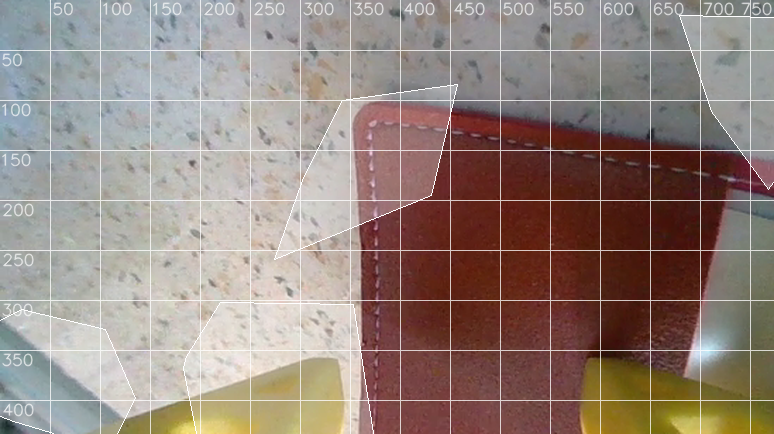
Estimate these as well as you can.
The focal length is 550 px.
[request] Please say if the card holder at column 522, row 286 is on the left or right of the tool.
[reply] I'm going with right.
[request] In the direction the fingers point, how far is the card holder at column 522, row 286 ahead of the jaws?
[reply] Roughly 0.7 centimetres.
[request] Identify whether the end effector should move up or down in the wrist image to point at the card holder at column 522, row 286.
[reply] Camera frame says up.
